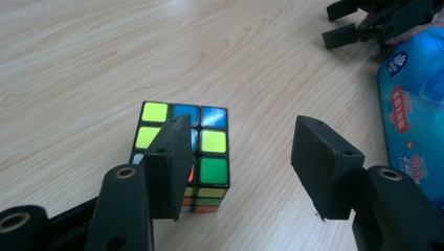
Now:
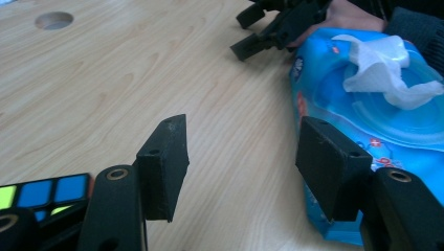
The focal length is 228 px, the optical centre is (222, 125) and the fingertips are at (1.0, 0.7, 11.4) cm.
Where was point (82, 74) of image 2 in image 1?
[182, 31]
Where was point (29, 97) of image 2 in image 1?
[138, 42]
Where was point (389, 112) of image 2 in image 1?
out of view
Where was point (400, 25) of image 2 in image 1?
out of view
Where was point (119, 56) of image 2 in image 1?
[215, 23]
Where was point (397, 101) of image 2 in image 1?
out of view
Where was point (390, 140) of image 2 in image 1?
out of view
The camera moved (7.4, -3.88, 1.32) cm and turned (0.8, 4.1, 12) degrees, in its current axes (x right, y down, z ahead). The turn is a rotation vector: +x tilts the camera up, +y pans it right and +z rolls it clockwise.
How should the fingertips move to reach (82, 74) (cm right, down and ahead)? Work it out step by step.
Match in image 1: (182, 31)
Lens distortion: small
Without the rotation = (182, 31) rotated by (-0.8, -4.1, -12) degrees = (147, 45)
Parallax in x = 147 - 82 = 65 px
Pixels from centre = 147 - 222 = -75 px
Depth = (focal length * move right - pixels from centre * move ahead) / parallax = (228 * 7.4 - (-75) * 1.32) / 65 = (1687.2 - (-99)) / 65 = 1786.2 / 65 = 27.5 cm
Right of the camera = (x - centre x) * depth / focal length = (82 - 222) * 27.5 / 228 = -16.9 cm
Down from the camera = (y - centre y) * depth / focal length = (74 - 125) * 27.5 / 228 = -6.2 cm
Offset = (right, down, depth) - fingertips = (-16.9, -6.2, 27.5) - (1.0, 0.7, 11.4) = (-17.9, -6.9, 16.1) cm
Is that point where the fingertips would close? no
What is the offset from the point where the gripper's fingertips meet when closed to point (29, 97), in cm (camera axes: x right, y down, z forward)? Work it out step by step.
Match in image 1: (138, 42)
Lens distortion: small
Without the rotation = (138, 42) rotated by (-0.8, -4.1, -12) degrees = (104, 64)
Parallax in x = 104 - 29 = 75 px
Pixels from centre = 104 - 222 = -118 px
Depth = (focal length * move right - pixels from centre * move ahead) / parallax = (228 * 7.4 - (-118) * 1.32) / 75 = (1687.2 - (-155.76)) / 75 = 1842.96 / 75 = 24.6 cm
Right of the camera ≈ -21.0 cm
Down from the camera ≈ -3.1 cm
Offset = (right, down, depth) - fingertips = (-21.0, -3.1, 24.6) - (1.0, 0.7, 11.4) = (-22.0, -3.8, 13.2) cm
Is that point where the fingertips would close? no
